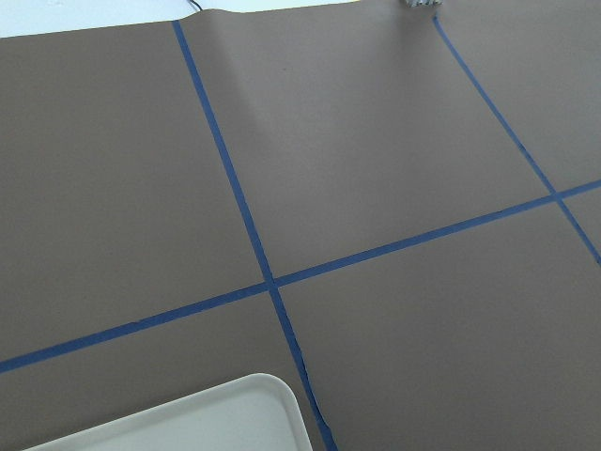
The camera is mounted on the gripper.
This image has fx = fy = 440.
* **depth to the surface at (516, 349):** 463 millimeters
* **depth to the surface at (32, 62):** 520 millimeters
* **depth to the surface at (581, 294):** 511 millimeters
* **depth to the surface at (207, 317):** 421 millimeters
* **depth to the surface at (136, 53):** 555 millimeters
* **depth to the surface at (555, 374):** 459 millimeters
